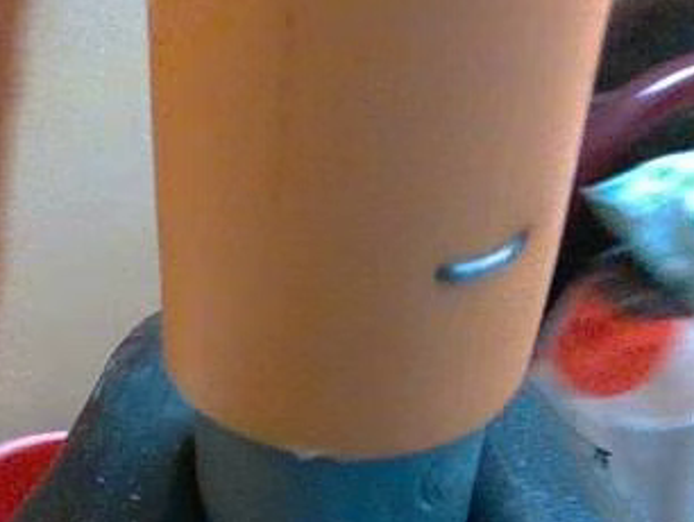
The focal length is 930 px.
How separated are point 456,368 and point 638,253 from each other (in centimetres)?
75.6

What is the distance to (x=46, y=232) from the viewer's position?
2.634ft

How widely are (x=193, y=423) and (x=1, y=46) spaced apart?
69.0cm

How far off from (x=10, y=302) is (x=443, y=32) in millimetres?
833

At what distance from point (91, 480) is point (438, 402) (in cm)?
2.5

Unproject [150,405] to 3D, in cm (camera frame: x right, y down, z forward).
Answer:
(-1.5, 1.1, 6.8)

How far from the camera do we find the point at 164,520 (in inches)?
2.43

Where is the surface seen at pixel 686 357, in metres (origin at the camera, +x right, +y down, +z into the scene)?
(0.261, 0.076, 0.759)

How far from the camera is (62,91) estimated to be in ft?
2.41

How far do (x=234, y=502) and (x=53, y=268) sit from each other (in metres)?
0.81

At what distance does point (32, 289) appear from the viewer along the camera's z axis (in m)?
0.83

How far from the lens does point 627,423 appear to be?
0.78m

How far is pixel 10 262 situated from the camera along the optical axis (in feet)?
2.63

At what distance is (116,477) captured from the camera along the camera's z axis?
0.208 ft

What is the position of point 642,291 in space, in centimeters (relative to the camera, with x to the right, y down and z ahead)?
(23.0, 2.5, 76.5)

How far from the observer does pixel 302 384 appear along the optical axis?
0.06 metres

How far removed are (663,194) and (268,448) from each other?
78.0 cm

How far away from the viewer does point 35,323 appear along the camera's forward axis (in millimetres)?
848
